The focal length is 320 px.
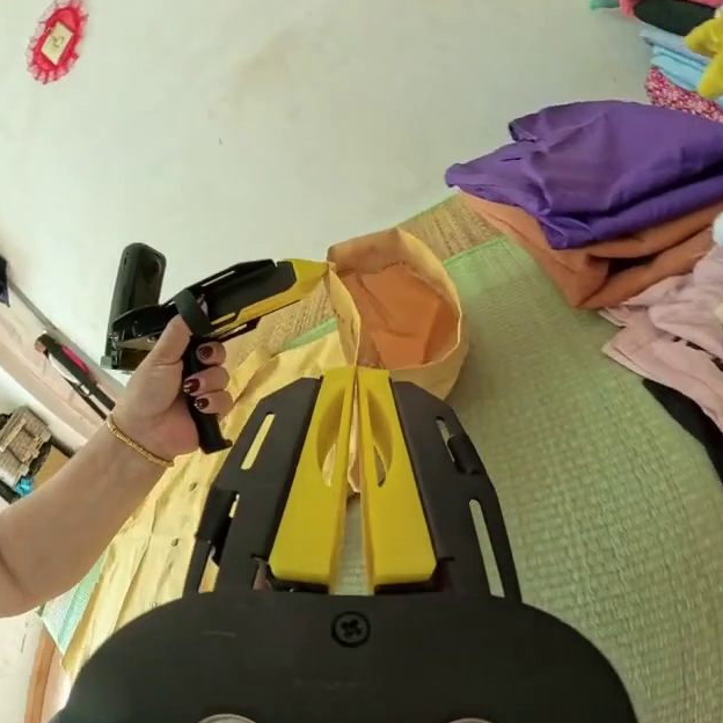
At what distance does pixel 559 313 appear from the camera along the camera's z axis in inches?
12.88

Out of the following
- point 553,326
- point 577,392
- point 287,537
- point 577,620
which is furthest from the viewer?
point 553,326

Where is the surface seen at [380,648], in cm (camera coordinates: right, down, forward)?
(0.3, 4.6, 3.9)

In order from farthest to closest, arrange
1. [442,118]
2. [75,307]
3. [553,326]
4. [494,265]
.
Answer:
[75,307] → [442,118] → [494,265] → [553,326]

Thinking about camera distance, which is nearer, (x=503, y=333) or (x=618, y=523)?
(x=618, y=523)

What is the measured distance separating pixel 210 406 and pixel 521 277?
40.2cm

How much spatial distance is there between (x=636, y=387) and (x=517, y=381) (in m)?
0.117

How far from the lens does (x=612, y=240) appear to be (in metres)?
0.250

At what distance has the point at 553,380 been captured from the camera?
0.918ft

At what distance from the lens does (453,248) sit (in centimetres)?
55.4

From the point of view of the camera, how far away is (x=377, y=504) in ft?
0.231

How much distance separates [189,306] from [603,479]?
32.5 cm

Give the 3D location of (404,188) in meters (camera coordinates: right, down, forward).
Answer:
(0.107, -0.422, 0.727)

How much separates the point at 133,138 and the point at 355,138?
615 millimetres

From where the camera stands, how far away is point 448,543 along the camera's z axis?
0.201ft

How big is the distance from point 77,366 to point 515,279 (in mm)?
1781

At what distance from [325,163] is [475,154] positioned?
0.357 meters

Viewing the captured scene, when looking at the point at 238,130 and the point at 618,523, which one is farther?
the point at 238,130

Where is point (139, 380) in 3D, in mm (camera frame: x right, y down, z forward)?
(-158, 12, 199)

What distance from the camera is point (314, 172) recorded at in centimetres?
71.4

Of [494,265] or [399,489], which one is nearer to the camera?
[399,489]

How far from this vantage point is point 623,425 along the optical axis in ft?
0.694

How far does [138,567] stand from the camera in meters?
0.457
